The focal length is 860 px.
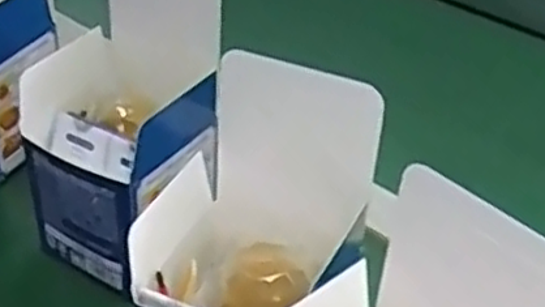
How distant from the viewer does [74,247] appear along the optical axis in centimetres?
51.6

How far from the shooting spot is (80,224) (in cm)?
50.3

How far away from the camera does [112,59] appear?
0.522m

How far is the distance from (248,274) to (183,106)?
4.22 inches

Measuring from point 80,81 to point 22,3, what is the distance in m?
0.074

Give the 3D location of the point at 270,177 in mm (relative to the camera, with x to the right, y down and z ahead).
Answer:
(-1, 11, 418)

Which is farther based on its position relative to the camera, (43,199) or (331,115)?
(43,199)

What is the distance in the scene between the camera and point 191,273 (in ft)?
1.344

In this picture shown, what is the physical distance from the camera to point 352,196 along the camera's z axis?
405 mm

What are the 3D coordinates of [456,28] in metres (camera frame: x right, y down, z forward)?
(0.159, -0.109, 0.756)

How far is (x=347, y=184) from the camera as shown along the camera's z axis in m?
0.404

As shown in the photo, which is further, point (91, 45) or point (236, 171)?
point (91, 45)

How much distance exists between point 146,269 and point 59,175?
0.385 ft

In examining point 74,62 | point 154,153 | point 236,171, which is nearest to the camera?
point 236,171

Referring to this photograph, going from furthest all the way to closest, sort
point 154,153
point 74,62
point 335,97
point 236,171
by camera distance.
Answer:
point 74,62 > point 154,153 > point 236,171 > point 335,97

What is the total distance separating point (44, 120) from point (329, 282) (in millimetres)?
227

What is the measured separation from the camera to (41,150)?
1.601ft

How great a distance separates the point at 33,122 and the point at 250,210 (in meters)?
0.160

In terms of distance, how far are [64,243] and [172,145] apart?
0.100 m

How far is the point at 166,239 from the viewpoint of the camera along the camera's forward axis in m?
0.418

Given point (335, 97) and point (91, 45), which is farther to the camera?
point (91, 45)

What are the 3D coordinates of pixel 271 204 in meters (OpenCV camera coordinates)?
(0.000, 0.025, 0.423)

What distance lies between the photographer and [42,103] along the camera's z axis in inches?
20.02
